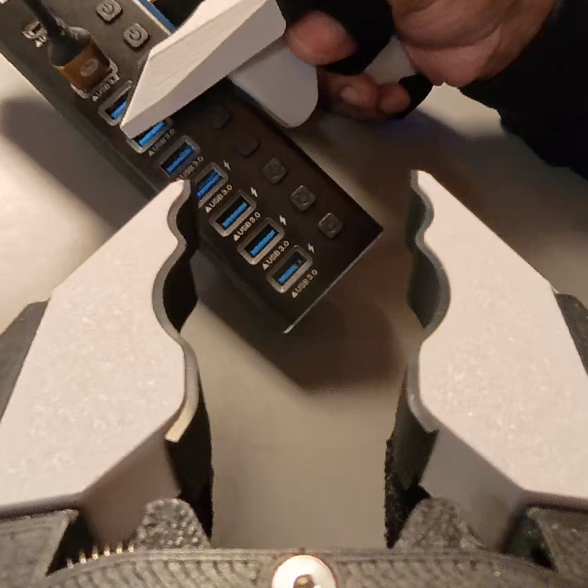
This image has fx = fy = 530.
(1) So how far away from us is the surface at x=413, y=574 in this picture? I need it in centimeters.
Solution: 5.5 cm
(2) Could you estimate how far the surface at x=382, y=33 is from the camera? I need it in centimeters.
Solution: 18.1 cm
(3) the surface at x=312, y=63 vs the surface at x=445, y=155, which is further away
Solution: the surface at x=445, y=155
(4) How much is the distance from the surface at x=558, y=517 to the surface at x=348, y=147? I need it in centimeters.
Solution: 22.6 cm
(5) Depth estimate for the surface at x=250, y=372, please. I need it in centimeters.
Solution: 18.6 cm
